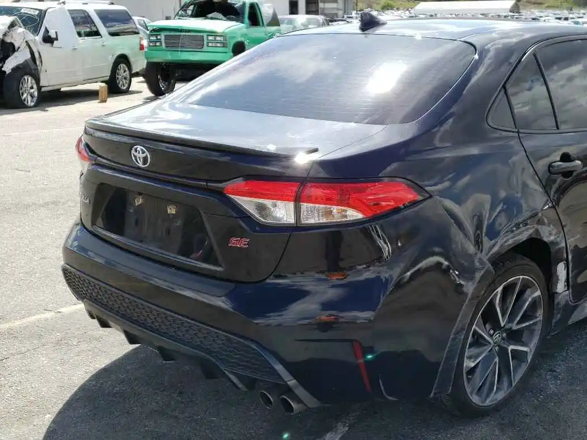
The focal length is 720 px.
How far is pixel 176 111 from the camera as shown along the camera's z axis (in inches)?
132

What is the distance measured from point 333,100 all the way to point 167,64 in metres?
13.6

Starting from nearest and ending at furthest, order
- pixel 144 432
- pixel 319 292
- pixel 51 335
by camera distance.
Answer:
pixel 319 292 → pixel 144 432 → pixel 51 335

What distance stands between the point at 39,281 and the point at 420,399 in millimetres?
3138

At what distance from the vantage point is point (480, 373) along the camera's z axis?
3.20 metres

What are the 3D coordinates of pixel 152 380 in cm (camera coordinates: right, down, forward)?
(-72, 82, 369)

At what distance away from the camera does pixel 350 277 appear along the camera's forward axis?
258 centimetres

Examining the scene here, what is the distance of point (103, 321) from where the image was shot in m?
3.25

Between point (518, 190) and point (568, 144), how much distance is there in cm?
55

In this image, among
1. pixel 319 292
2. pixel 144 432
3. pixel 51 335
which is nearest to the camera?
pixel 319 292

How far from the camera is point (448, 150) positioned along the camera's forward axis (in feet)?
9.38

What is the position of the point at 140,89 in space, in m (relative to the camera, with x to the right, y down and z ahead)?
(-3.77, -3.20, 18.51)

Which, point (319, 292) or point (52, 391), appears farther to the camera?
point (52, 391)

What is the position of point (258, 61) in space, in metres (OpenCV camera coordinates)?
(-0.18, -0.83, 3.89)

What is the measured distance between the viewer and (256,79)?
364 centimetres

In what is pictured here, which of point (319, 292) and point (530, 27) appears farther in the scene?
point (530, 27)

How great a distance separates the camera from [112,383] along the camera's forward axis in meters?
3.66

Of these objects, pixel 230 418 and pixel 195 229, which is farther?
pixel 230 418

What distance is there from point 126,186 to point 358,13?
2284 millimetres

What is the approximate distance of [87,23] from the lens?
1593 cm

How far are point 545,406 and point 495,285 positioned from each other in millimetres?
836

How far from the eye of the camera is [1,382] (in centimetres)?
368

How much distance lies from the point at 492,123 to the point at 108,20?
1494 cm
